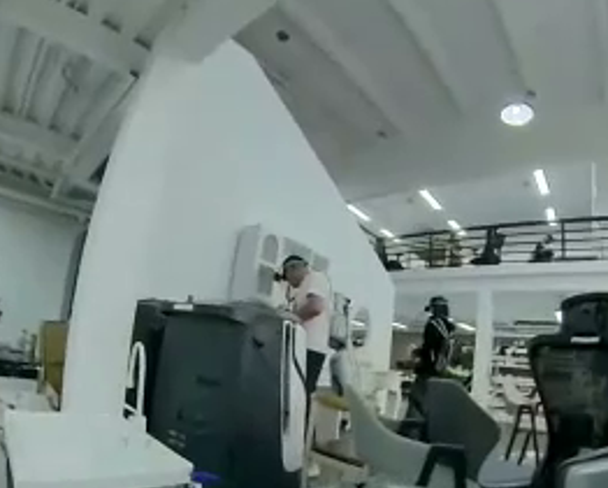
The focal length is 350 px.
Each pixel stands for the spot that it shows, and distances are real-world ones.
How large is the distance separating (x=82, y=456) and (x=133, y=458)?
0.135 metres

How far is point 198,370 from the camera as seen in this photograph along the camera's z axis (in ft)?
4.725

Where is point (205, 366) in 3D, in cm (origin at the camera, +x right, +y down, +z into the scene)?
(-43.6, 51.3, 143.3)

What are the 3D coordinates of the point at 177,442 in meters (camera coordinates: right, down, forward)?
(-0.584, 0.850, 1.359)

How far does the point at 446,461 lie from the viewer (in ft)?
2.962

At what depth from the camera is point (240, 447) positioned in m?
1.267

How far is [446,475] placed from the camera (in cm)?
90.0

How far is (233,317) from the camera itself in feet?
4.732

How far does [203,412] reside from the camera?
53.75 inches

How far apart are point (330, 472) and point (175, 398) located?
86.1 cm

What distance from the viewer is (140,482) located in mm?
697

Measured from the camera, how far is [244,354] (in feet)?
4.532

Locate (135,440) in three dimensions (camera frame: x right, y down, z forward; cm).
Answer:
(-53.4, 57.5, 92.4)

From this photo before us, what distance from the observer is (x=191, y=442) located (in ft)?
4.383
